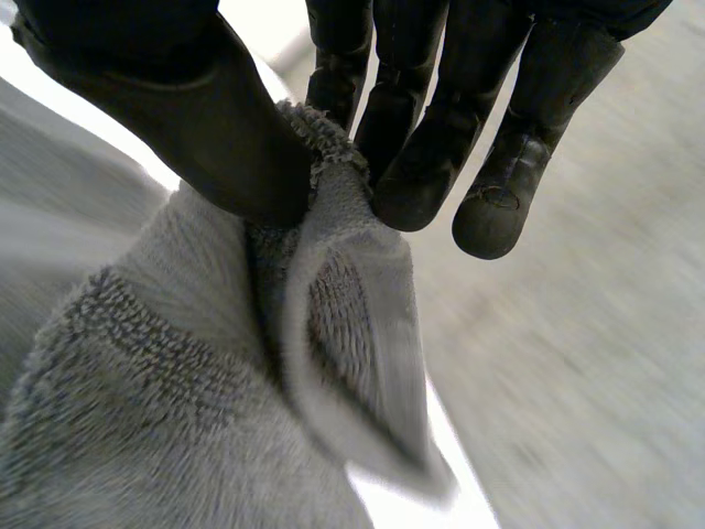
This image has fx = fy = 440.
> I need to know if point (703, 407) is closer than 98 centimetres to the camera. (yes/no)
yes
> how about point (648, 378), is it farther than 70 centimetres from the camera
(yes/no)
no
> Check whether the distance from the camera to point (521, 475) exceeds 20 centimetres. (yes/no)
yes
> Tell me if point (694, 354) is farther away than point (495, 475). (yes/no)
no
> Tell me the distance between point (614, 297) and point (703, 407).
13.5 centimetres
